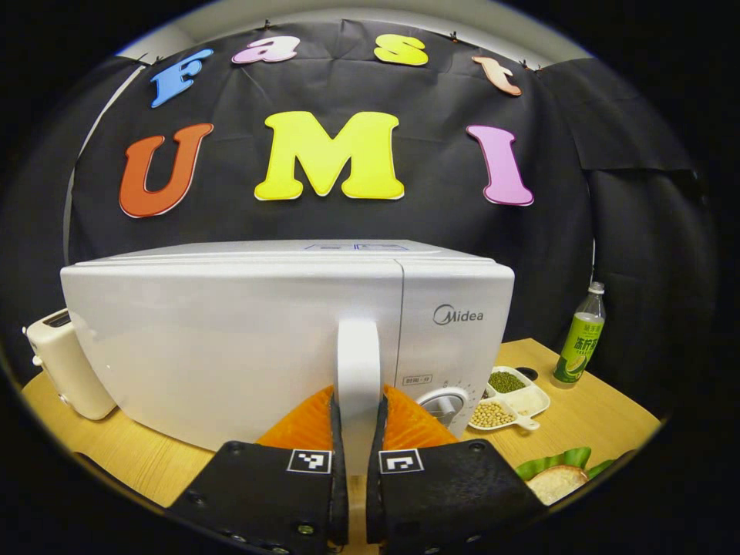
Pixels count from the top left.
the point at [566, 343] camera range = 30.0 cm
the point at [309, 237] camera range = 52.8 cm
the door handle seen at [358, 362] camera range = 11.1 cm
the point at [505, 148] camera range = 55.2 cm
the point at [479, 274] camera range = 13.7 cm
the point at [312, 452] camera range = 6.6 cm
